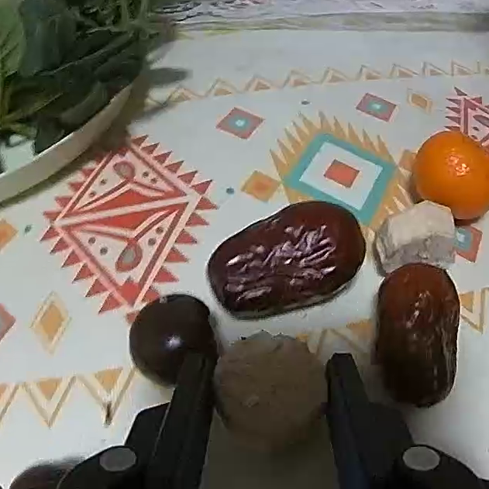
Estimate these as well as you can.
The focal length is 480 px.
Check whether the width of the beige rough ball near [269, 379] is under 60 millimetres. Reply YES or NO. YES
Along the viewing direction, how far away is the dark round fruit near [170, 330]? 130 millimetres
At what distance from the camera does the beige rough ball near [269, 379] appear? 109 millimetres
